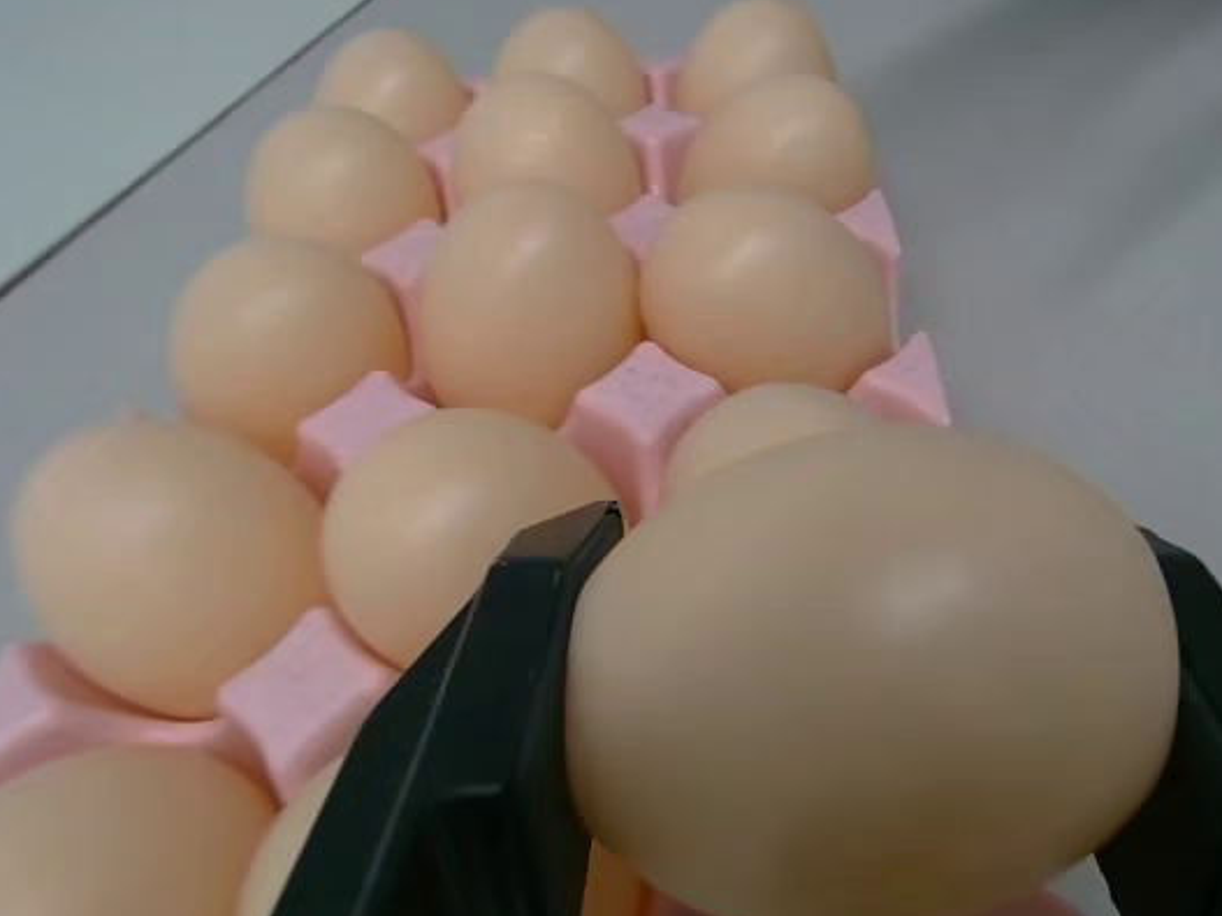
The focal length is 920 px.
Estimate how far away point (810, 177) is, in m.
0.17
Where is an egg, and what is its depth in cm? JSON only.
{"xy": [875, 673], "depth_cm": 6.2}
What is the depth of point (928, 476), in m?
0.07
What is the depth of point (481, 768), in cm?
5.9
